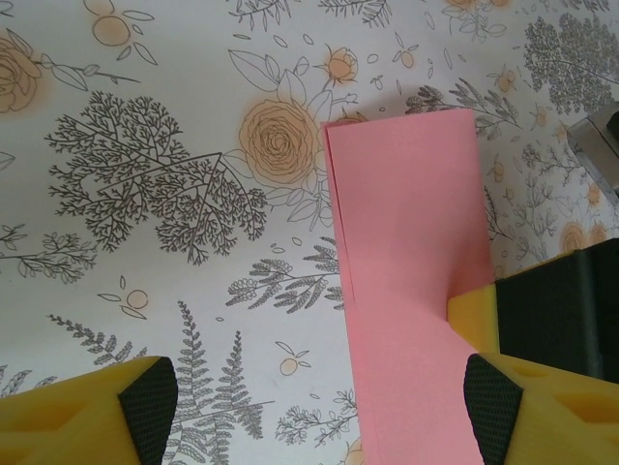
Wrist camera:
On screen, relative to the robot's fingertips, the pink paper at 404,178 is higher.
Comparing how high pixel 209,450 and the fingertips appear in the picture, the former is lower.
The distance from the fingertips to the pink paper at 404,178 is 13.5 cm.
